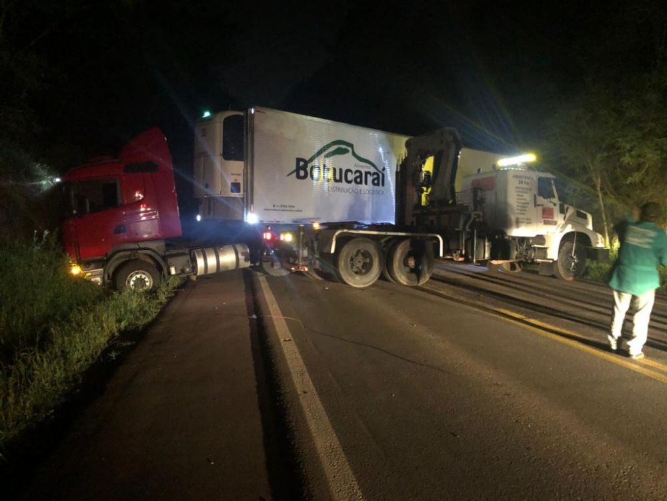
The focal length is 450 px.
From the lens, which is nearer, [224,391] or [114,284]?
[224,391]

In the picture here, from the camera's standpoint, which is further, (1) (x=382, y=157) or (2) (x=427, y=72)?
(2) (x=427, y=72)

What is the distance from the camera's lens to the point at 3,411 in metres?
3.52

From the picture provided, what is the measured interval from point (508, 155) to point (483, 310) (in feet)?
29.7

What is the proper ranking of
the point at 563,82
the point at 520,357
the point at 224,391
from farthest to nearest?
the point at 563,82, the point at 520,357, the point at 224,391

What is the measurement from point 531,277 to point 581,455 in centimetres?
920

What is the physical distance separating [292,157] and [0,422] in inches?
299

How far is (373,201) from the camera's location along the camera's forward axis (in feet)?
38.4

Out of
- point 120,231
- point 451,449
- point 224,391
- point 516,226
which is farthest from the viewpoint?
point 516,226

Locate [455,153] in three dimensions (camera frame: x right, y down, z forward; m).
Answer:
(2.96, -2.36, 10.96)

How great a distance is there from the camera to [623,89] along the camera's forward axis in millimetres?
11766

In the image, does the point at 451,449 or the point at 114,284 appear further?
the point at 114,284

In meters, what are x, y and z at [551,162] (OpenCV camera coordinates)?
(7.15, -2.87, 14.73)

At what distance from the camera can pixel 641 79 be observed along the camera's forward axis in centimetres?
1125

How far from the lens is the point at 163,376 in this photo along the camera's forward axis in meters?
4.48

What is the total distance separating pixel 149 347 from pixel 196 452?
2625 millimetres

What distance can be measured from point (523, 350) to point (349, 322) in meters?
2.37

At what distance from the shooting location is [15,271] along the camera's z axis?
23.8 ft

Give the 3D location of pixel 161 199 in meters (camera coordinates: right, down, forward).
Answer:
(-3.54, -1.05, 9.23)

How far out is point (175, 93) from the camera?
2088 centimetres

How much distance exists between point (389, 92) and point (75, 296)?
86.9 ft

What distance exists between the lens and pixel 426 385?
4301 millimetres

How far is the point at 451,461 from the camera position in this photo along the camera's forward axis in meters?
3.04
